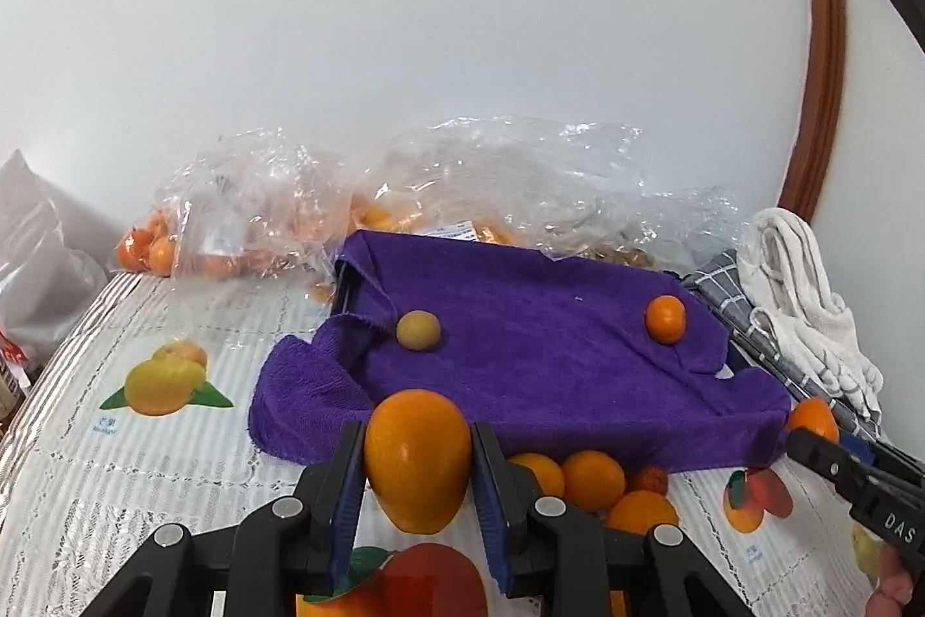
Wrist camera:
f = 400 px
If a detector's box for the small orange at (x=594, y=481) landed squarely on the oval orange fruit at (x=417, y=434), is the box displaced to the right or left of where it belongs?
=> left
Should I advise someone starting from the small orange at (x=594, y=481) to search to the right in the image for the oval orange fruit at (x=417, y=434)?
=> no
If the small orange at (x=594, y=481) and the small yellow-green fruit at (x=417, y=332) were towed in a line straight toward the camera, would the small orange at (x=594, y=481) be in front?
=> yes
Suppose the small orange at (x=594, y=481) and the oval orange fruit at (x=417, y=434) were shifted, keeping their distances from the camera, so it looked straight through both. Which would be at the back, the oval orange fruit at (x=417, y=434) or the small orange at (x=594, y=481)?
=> the small orange
